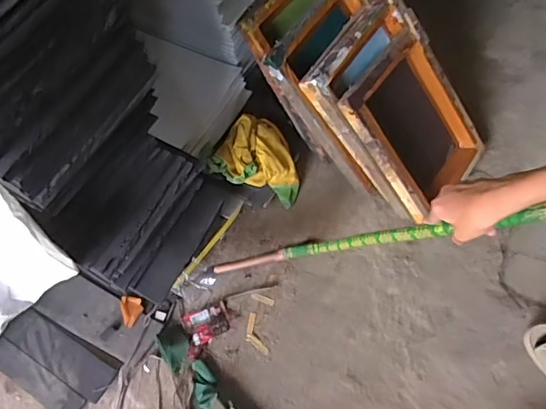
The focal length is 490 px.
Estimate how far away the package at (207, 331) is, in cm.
115.5
